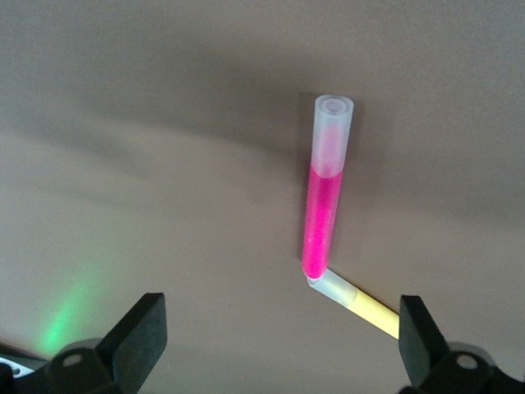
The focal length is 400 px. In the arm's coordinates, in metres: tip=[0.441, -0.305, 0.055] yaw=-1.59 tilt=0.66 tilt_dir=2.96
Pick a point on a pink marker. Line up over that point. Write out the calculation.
Pink marker: pixel (324, 215)
Where the gripper would land: (301, 204)
Gap right in the image ≈ 0.013 m
Gap up in the image ≈ 0.001 m
Image right, in the arm's axes = (cos(yaw), sin(yaw)) = (cos(-1.59), sin(-1.59)) = (-0.019, -1.000)
Image up, in the arm's axes = (-sin(yaw), cos(yaw)) = (1.000, -0.019)
Move = gap right × image right + gap up × image up = 0.013 × (-0.019, -1.000) + 0.001 × (1.000, -0.019) = (0.001, -0.013) m
Target = tip + move = (0.441, -0.305) + (0.001, -0.013) = (0.442, -0.318) m
Distance to move = √(0.001² + (-0.013)²) = 0.013 m
Lined up before the move (within 0.02 m)? 0.013 < 0.02, so yes
